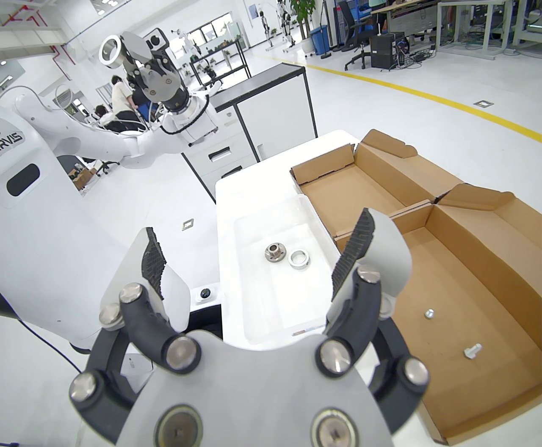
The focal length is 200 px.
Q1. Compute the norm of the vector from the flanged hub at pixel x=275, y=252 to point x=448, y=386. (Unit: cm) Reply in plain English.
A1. It comes to 37.6 cm.

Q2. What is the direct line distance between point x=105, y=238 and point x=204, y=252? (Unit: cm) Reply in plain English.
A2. About 119.0 cm.

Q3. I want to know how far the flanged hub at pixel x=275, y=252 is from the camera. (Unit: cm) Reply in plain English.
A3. I'd say 50.6 cm.

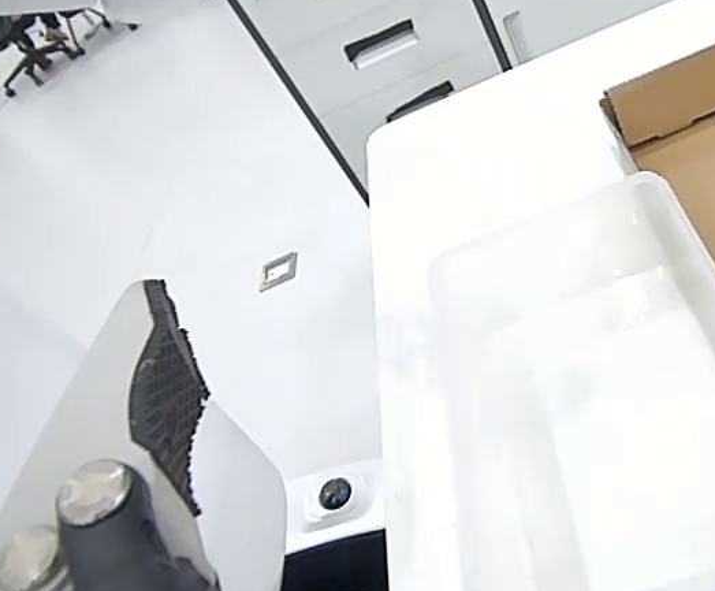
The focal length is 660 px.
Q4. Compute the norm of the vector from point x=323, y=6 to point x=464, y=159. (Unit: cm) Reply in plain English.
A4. It comes to 47.2 cm.

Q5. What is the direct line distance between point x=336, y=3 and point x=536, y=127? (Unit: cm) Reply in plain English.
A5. About 50.0 cm.

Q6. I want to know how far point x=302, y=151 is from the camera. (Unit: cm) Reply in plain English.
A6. I'd say 250.4 cm.

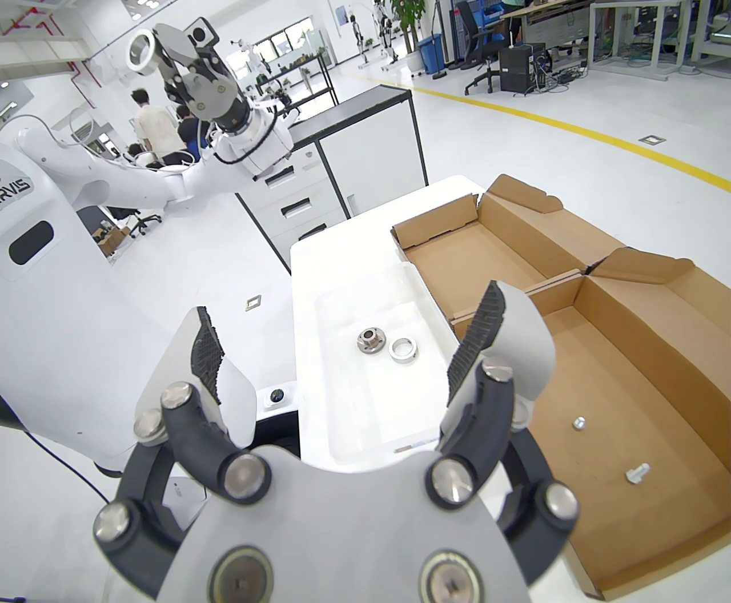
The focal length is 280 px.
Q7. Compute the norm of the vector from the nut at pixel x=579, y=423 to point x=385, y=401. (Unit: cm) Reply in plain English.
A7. It comes to 26.1 cm.

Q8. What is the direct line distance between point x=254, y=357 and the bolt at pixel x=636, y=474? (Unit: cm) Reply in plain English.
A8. About 157.6 cm.

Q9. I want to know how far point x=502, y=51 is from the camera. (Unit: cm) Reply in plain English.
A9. I'd say 290.3 cm.

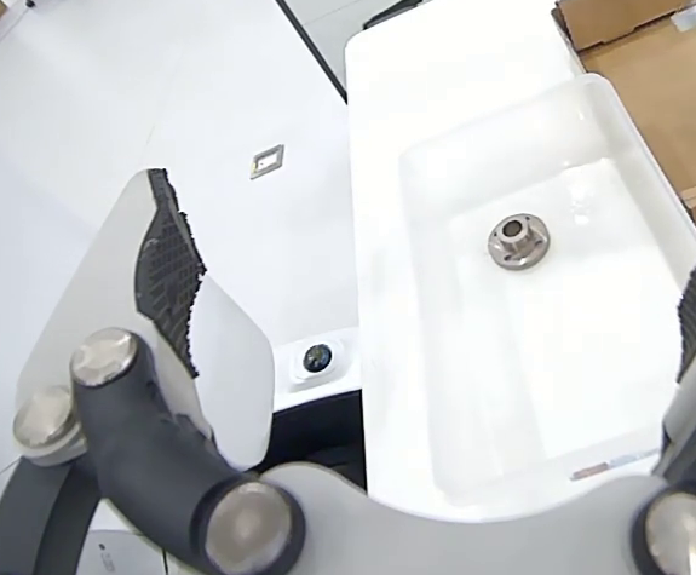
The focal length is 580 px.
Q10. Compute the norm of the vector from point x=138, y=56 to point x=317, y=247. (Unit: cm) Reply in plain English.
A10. It comes to 216.3 cm.

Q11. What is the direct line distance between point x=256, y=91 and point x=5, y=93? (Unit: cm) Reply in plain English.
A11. About 233.8 cm.

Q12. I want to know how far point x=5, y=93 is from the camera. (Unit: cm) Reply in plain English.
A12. I'd say 384.9 cm.

